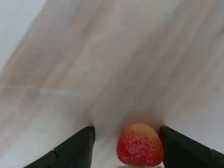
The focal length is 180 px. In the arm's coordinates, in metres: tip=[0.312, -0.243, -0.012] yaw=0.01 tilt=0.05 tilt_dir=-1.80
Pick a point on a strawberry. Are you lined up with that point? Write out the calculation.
Strawberry: at (140, 145)
Going straight down, the gripper lands at: (126, 136)
Gap right in the image ≈ 0.006 m
Gap up in the image ≈ 0.005 m (measured parallel to the ground, though from here the point appears below the landing spot)
Image right, in the arm's axes = (cos(yaw), sin(yaw)) = (cos(0.01), sin(0.01)) = (1.000, 0.010)
Image up, in the arm's axes = (-sin(yaw), cos(yaw)) = (-0.010, 1.000)
Move = gap right × image right + gap up × image up = 0.006 × (1.000, 0.010) + 0.005 × (-0.010, 1.000) = (0.006, 0.005) m
Goal = tip + move = (0.312, -0.243) + (0.006, 0.005) = (0.318, -0.238) m
Distance to move = √(0.006² + 0.005²) = 0.008 m
Lined up (within 0.02 m)? 0.008 < 0.02, so yes
